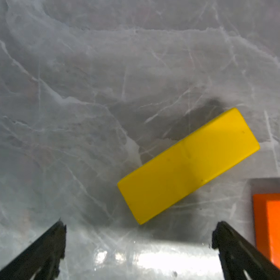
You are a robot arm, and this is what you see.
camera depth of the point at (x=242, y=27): 11.6 centimeters
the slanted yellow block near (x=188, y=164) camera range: 10.0 centimeters
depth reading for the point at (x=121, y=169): 11.8 centimeters
